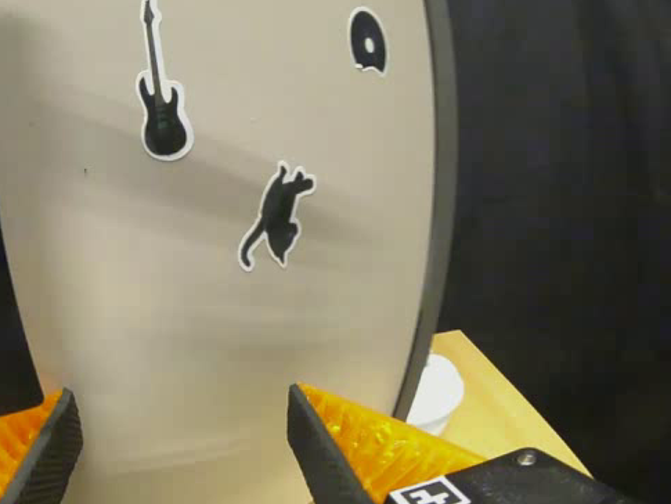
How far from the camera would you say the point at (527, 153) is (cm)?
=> Estimated at 55.3 cm.
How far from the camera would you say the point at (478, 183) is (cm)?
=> Estimated at 56.7 cm.
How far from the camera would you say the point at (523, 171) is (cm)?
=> Estimated at 56.1 cm.
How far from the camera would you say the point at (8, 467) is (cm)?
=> Estimated at 8.1 cm.
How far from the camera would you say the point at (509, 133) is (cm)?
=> Estimated at 54.7 cm.
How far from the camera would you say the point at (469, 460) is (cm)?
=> Estimated at 10.1 cm.
